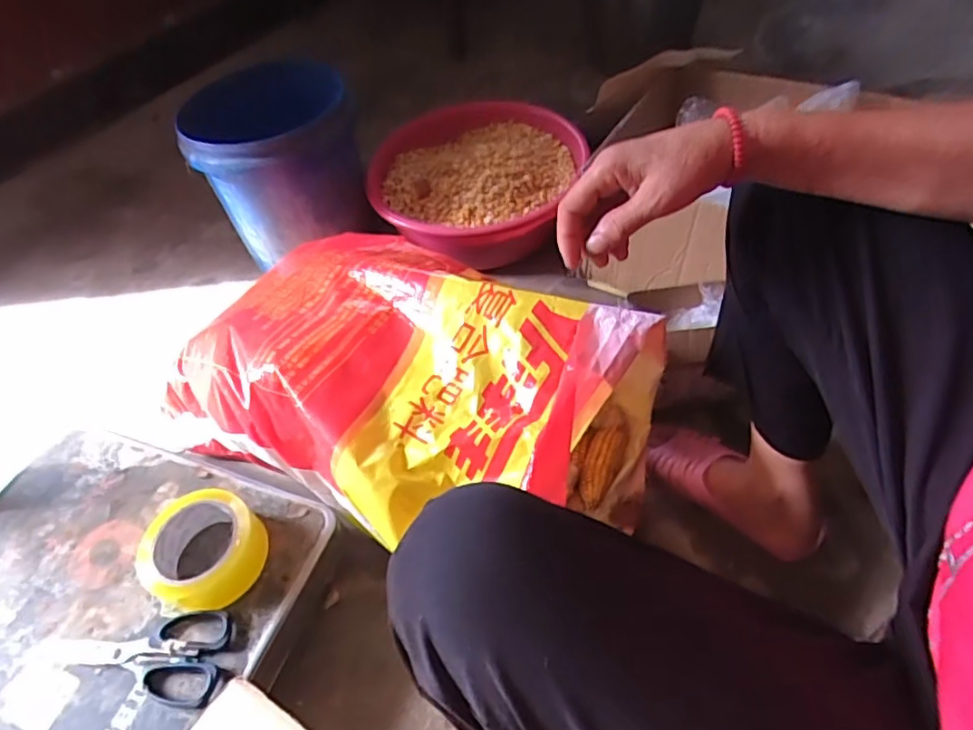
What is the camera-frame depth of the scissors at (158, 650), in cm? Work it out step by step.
Edge pixels: (40, 654), (231, 616)
True size across the line of sight ~ 18.6 cm
Size in the image = sqrt((231 - 40)**2 + (654 - 616)**2) = 195 px
Focal length ~ 610 px
Distance from the camera = focal length * true size / size in the image = 610 * 18.6 / 195 = 58.2 cm
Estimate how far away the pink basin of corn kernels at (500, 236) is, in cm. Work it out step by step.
Edge pixels: (368, 167), (584, 165)
True size across the line of sight ~ 37.3 cm
Size in the image = sqrt((584 - 368)**2 + (167 - 165)**2) = 216 px
Distance from the camera = focal length * true size / size in the image = 610 * 37.3 / 216 = 105.3 cm
